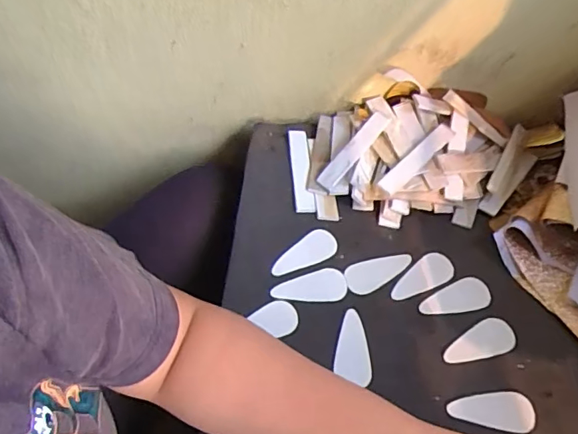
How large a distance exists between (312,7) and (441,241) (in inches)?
10.33

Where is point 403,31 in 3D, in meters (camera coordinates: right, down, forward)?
(0.114, -0.185, 0.497)

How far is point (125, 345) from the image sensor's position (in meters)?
0.324

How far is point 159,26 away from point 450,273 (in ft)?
1.257

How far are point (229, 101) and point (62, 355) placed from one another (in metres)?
0.371

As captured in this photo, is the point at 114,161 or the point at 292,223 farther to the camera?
the point at 114,161

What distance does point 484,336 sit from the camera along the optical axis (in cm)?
45.1

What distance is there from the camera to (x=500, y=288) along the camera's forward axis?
47.6cm

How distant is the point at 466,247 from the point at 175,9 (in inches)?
14.78

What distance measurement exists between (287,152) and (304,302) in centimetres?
17.6

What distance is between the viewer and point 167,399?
1.265ft

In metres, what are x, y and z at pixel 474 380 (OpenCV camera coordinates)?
(0.161, 0.141, 0.431)

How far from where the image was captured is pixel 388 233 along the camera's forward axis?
50.9 centimetres

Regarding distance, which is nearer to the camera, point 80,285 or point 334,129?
point 80,285

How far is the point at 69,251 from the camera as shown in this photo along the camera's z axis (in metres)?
0.281

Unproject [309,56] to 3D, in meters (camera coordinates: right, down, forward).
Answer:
(0.022, -0.170, 0.531)

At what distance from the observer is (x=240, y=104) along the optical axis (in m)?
0.585

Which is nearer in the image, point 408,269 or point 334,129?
point 408,269

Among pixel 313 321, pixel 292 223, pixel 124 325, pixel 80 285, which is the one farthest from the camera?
pixel 292 223

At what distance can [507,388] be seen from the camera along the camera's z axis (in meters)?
0.429

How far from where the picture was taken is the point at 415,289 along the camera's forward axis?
475 mm

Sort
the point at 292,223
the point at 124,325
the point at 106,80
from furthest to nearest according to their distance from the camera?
the point at 106,80
the point at 292,223
the point at 124,325

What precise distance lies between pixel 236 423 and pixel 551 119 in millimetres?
479
